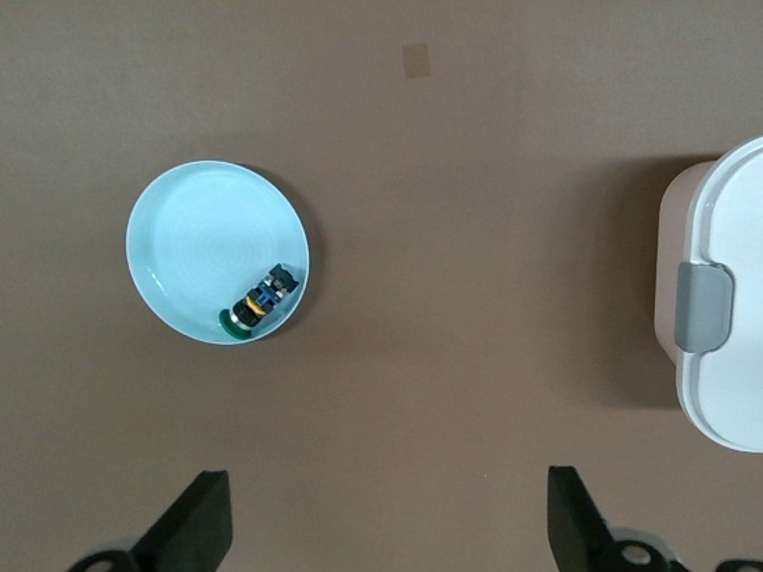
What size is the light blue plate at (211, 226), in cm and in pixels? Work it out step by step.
Physical size ≈ 18.4 cm
Edge pixels: (217, 162), (217, 344)
Apparent size = 344 − 162 = 182 px
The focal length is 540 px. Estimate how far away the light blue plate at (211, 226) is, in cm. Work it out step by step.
Distance from the camera = focal length × physical size / apparent size = 540 × 18.4 / 182 = 54.6 cm
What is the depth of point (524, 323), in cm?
54.9
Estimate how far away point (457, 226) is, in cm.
52.9
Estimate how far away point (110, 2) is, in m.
0.50
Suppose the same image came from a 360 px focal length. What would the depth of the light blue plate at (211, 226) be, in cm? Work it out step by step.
Distance from the camera = focal length × physical size / apparent size = 360 × 18.4 / 182 = 36.4 cm
